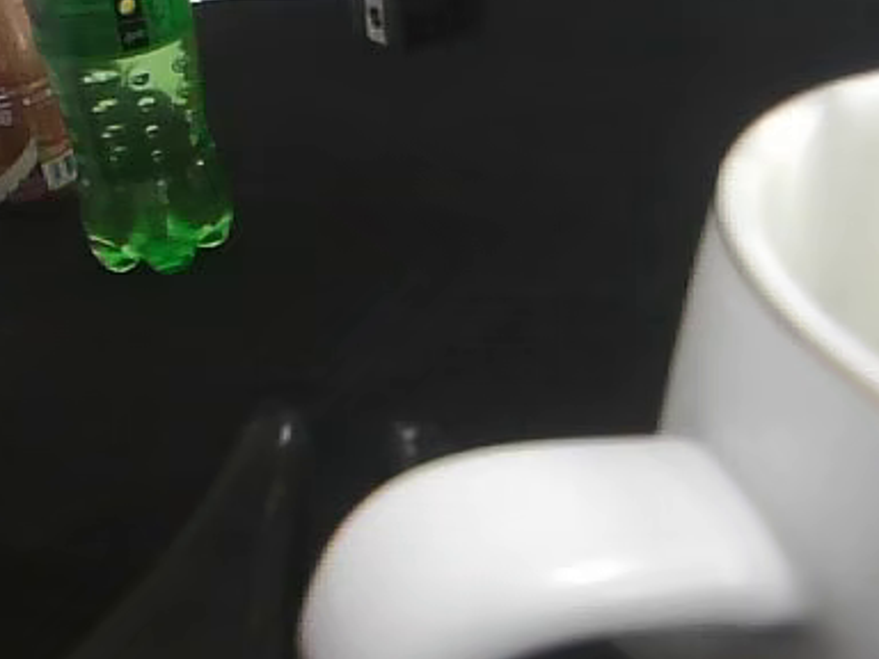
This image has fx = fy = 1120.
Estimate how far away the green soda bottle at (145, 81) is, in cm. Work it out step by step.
True span ~ 4.8 cm
Edges: (57, 97), (197, 72)
Span in pixels = sqrt((197 - 57)**2 + (97 - 72)**2) = 142 px
Distance = focal length * true span / span in pixels = 1120 * 4.8 / 142 = 37.9 cm
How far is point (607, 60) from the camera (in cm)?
52.9
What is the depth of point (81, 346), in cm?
37.1
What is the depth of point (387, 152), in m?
0.471
